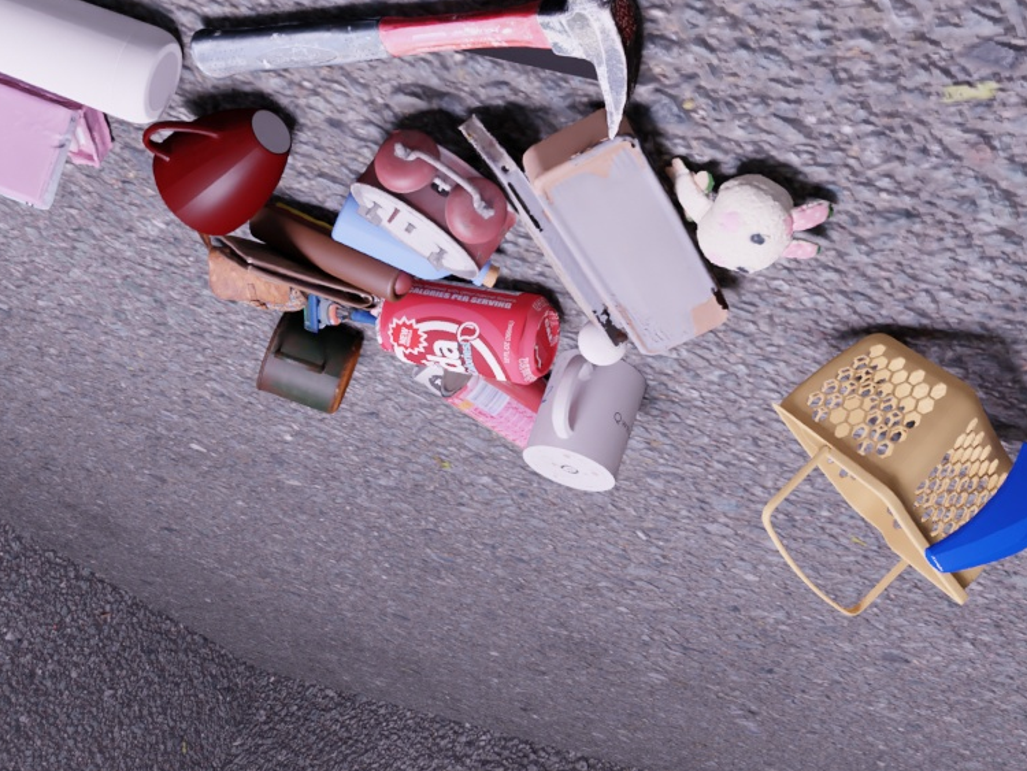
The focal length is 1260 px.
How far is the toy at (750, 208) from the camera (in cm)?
80.7
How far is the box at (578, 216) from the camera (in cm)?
87.5
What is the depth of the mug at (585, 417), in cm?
108.8
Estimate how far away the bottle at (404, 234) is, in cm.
97.9
